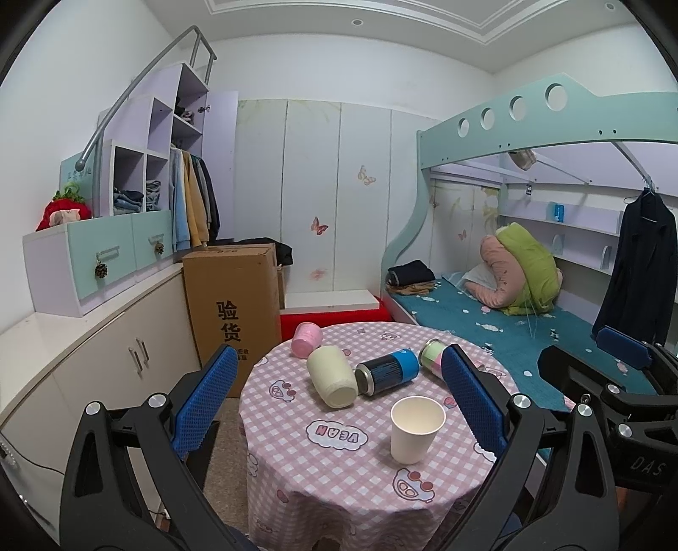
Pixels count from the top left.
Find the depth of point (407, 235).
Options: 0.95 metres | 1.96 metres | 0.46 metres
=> 1.96 metres
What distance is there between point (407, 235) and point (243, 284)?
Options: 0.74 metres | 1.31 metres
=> 1.31 metres
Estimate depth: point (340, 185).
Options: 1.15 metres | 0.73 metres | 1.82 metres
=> 1.82 metres
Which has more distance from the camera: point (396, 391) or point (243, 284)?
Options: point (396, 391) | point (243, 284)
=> point (243, 284)
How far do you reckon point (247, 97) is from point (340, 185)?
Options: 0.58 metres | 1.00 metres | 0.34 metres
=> 1.00 metres
